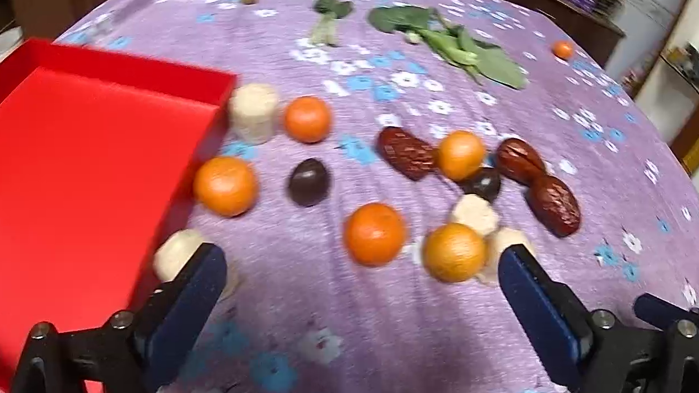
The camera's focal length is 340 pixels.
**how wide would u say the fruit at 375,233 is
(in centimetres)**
I'd estimate 3.4 centimetres.

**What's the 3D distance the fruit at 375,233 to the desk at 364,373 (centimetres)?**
roughly 7.0 centimetres

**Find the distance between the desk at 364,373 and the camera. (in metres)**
Depth: 0.132 metres.

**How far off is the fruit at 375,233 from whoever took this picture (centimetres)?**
Roughly 16.4 centimetres.

